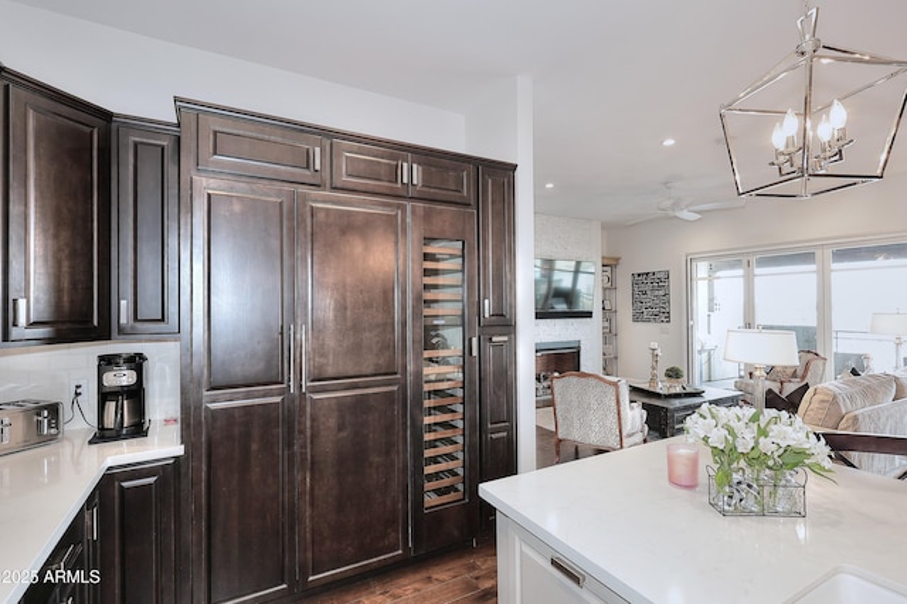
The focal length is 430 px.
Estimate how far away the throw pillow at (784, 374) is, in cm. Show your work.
Edge pixels: (767, 373), (797, 373)
Actual size: about 36.7 cm
Size in the image = 797 - 767 = 30 px
Distance from the camera = focal length * actual size / size in the image = 430 * 36.7 / 30 = 526.0 cm
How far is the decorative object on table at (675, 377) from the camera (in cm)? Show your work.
Edge pixels: (674, 365), (673, 392)
Actual size: about 31.6 cm
Size in the image = sqrt((674 - 673)^2 + (392 - 365)^2) = 27 px
Distance from the camera = focal length * actual size / size in the image = 430 * 31.6 / 27 = 503.3 cm
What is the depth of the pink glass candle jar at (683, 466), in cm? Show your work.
Edge pixels: (683, 443), (683, 489)
Actual size: about 15.1 cm
Size in the image = 489 - 443 = 46 px
Distance from the camera = focal length * actual size / size in the image = 430 * 15.1 / 46 = 141.2 cm
